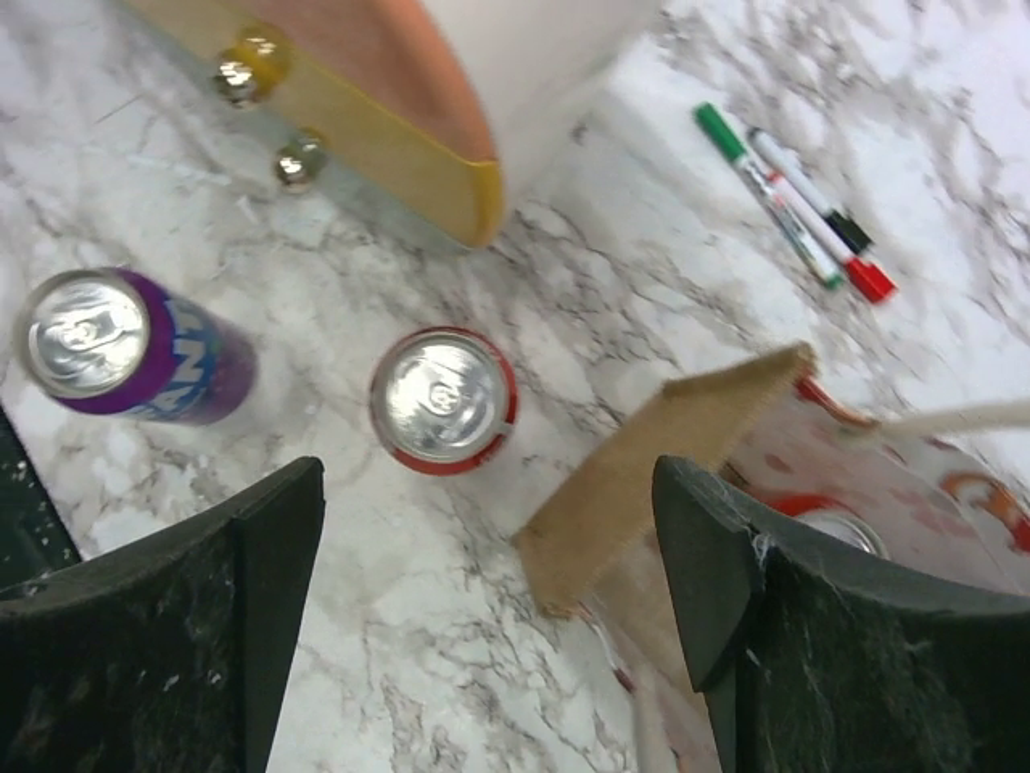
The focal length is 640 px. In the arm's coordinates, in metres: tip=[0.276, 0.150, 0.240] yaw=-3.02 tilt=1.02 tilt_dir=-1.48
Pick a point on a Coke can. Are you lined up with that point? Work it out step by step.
Coke can: pixel (444, 393)
Spot straight below the gripper: (481, 472)
Error right in the picture ≈ -0.015 m
Error up in the picture ≈ 0.031 m
Picture right, in the arm's axes = (cos(yaw), sin(yaw)) = (cos(-3.02), sin(-3.02)) = (-0.993, -0.121)
Picture up, in the arm's axes = (-sin(yaw), cos(yaw)) = (0.121, -0.993)
Move = error right * picture right + error up * picture up = -0.015 * (-0.993, -0.121) + 0.031 * (0.121, -0.993) = (0.019, -0.029) m
Target = tip + move = (0.276, 0.150) + (0.019, -0.029) = (0.295, 0.121) m
Distance to move = sqrt(0.019^2 + (-0.029)^2) = 0.035 m
Lined up (within 0.02 m)? 0.035 >= 0.02, so no
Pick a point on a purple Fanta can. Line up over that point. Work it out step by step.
Purple Fanta can: pixel (113, 345)
Spot straight below the gripper: (481, 472)
Error right in the picture ≈ -0.151 m
Error up in the picture ≈ 0.052 m
Picture right, in the arm's axes = (cos(yaw), sin(yaw)) = (cos(-3.02), sin(-3.02)) = (-0.993, -0.121)
Picture up, in the arm's axes = (-sin(yaw), cos(yaw)) = (0.121, -0.993)
Move = error right * picture right + error up * picture up = -0.151 * (-0.993, -0.121) + 0.052 * (0.121, -0.993) = (0.156, -0.033) m
Target = tip + move = (0.276, 0.150) + (0.156, -0.033) = (0.432, 0.117) m
Distance to move = sqrt(0.156^2 + (-0.033)^2) = 0.159 m
Lined up before moving (within 0.02 m)? 0.159 >= 0.02, so no
